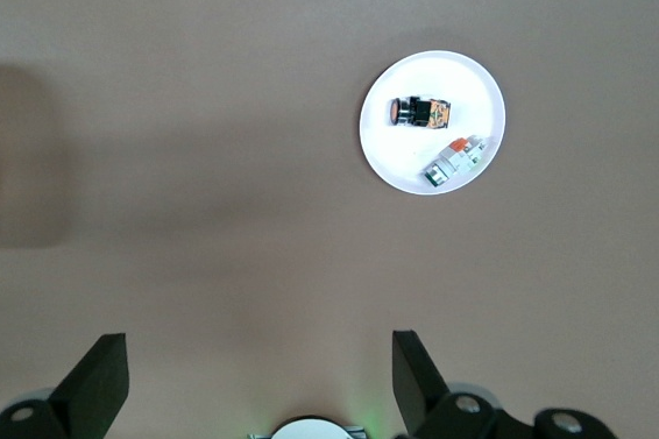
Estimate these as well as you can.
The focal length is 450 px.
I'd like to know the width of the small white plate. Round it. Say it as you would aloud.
Nineteen centimetres
